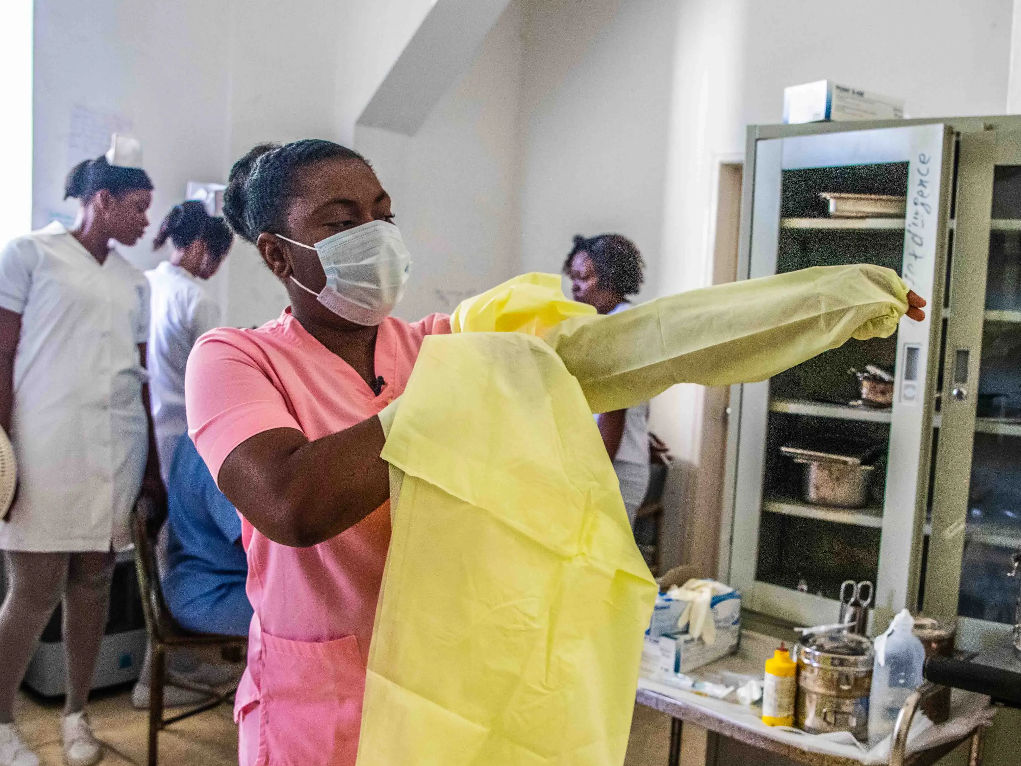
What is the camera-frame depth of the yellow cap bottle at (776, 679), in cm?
190.0
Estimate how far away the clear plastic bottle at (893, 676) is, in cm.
187.1
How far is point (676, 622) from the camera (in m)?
2.170
